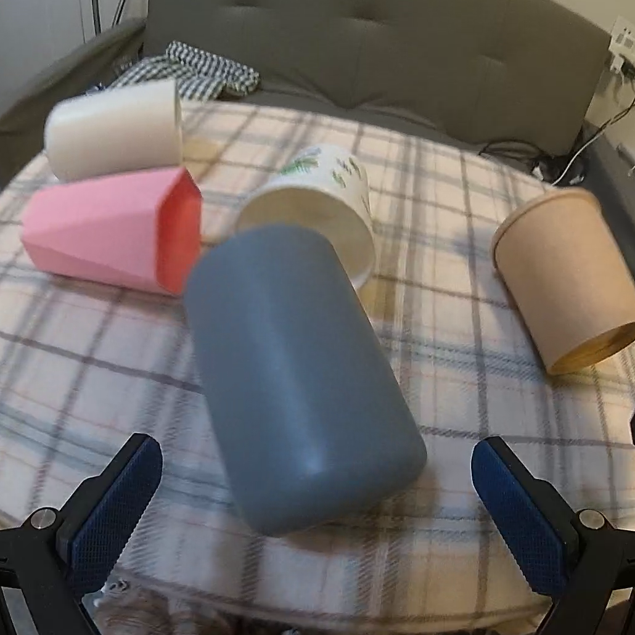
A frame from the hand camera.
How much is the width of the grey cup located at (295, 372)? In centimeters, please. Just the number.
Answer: 6.4
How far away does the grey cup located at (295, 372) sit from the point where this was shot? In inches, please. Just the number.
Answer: 4.5
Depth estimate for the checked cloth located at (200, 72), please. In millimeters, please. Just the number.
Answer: 736
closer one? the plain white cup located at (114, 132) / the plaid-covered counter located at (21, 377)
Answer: plaid-covered counter
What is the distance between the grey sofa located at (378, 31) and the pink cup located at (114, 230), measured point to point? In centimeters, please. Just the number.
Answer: 82.7
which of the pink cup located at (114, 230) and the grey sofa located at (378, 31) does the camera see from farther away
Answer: grey sofa
